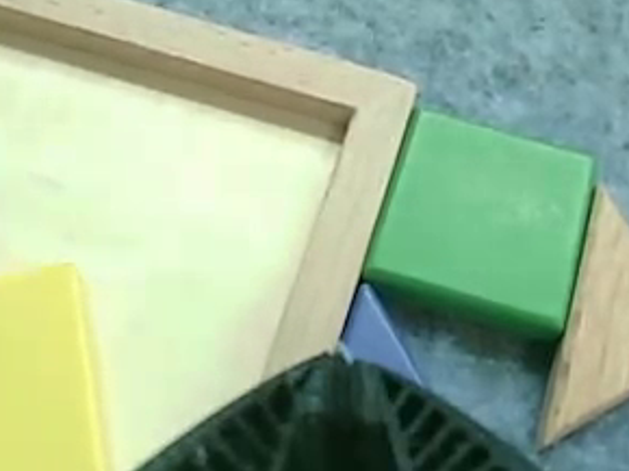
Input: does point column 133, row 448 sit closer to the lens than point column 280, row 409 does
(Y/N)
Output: N.
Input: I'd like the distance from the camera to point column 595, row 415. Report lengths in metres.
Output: 0.160 metres.
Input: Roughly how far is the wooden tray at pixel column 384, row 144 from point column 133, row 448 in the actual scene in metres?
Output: 0.067 metres.
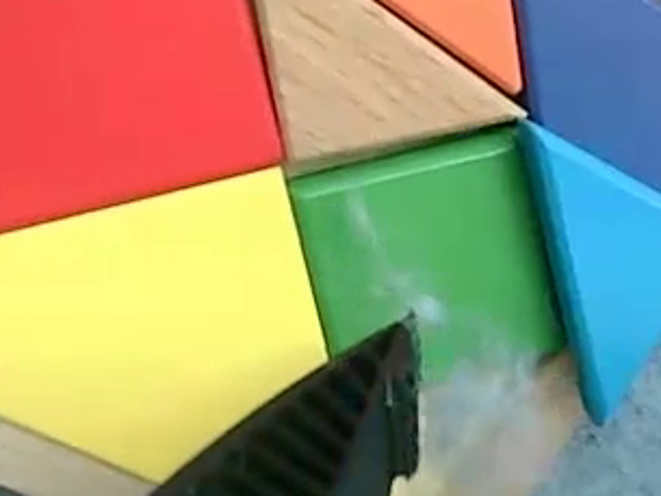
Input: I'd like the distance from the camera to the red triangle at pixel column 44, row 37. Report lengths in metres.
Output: 0.125 metres.
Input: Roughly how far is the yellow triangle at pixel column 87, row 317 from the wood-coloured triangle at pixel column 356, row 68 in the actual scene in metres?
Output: 0.049 metres.
